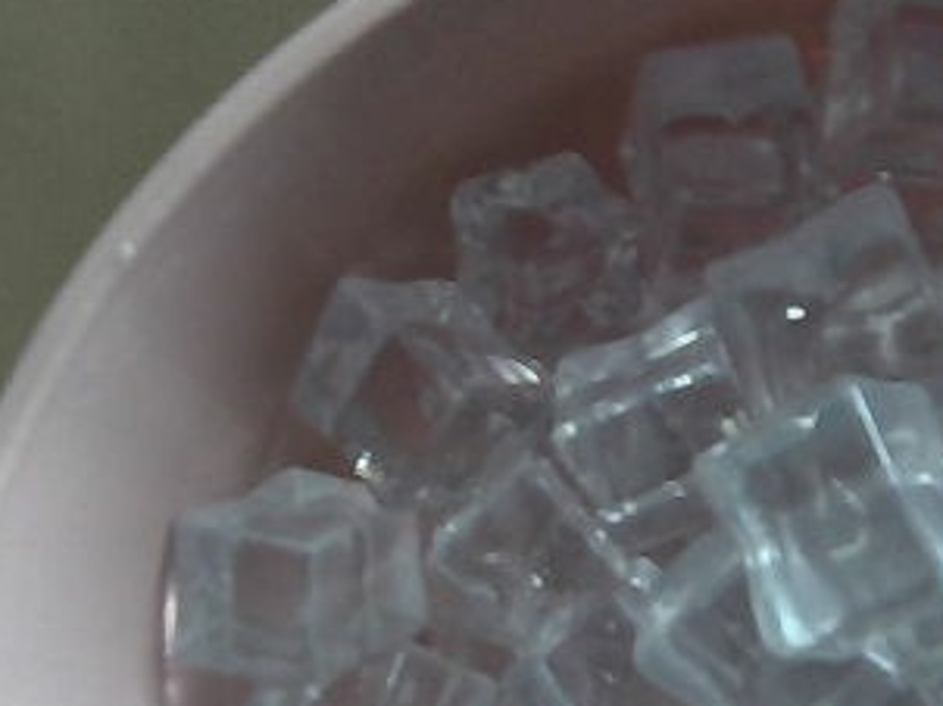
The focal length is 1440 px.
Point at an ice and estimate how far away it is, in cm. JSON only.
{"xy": [298, 573], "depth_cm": 17.5}
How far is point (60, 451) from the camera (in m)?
0.139
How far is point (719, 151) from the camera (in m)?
0.176
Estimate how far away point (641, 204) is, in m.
0.180
